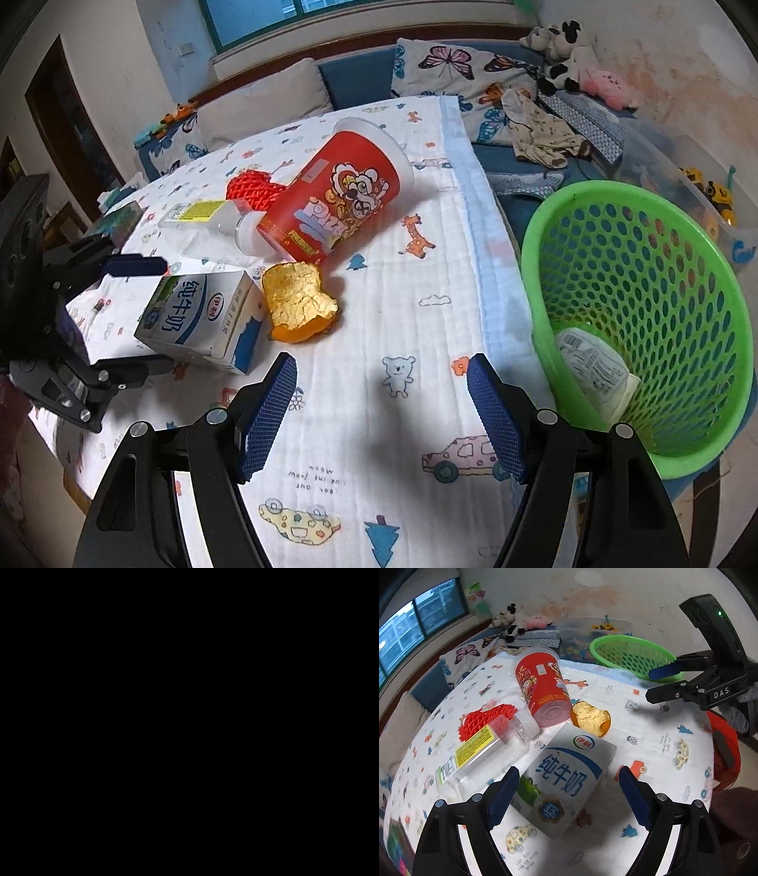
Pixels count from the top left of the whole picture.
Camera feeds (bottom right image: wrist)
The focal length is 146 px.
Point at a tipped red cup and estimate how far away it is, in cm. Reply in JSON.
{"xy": [542, 689], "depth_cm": 17.8}
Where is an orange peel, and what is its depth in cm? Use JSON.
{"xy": [589, 718], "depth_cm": 18.6}
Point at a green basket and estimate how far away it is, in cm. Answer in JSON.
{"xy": [630, 655], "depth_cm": 44.0}
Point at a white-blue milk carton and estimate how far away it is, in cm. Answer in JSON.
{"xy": [566, 778], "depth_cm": 12.6}
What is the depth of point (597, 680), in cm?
26.9
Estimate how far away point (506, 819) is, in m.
0.14
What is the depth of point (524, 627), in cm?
96.3
